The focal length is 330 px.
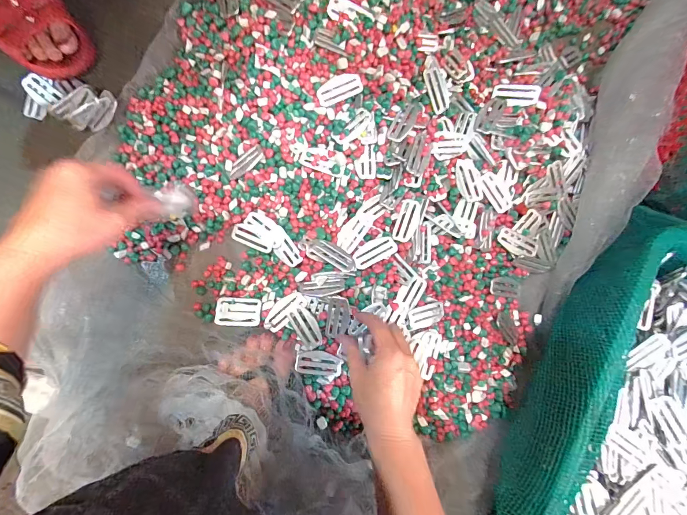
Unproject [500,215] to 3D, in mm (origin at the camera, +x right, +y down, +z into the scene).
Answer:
(229, -62, 480)

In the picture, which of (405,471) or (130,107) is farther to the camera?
(130,107)

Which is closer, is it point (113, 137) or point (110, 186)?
point (110, 186)

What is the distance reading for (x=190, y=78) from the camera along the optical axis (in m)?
0.438

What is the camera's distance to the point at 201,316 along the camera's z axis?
0.438m

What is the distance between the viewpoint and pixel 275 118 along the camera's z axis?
425mm

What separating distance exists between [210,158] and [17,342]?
288 mm

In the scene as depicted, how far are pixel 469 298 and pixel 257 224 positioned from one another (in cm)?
31.3

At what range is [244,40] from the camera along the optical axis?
1.381 feet

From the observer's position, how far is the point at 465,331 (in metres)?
0.456

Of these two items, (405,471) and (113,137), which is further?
(113,137)

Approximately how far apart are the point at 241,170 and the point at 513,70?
40.6 cm

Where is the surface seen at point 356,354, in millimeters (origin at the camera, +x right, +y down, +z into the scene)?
(14, 105, 357)

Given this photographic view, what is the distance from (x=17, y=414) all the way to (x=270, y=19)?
47.6 centimetres

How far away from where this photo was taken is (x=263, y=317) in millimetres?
433

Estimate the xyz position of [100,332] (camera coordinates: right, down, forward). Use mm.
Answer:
(-305, 94, 415)

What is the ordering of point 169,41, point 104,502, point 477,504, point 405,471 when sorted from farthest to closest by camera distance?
point 169,41 → point 477,504 → point 405,471 → point 104,502

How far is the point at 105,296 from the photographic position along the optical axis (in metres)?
0.424

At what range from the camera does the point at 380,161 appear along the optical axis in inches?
17.54

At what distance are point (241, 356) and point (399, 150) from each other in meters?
0.336

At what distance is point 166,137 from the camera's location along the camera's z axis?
44.2cm

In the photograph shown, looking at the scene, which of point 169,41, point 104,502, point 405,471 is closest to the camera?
point 104,502

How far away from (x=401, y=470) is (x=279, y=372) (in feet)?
0.610
